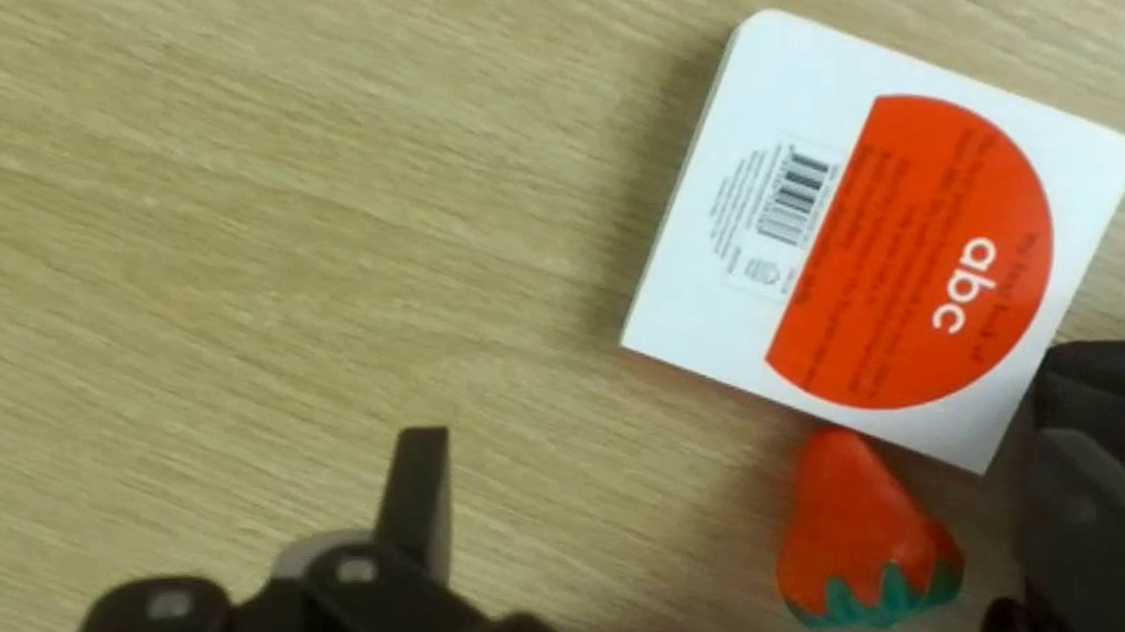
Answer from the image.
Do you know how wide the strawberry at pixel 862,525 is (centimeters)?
4.2 cm
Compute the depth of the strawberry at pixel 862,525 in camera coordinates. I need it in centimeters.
25.1 cm
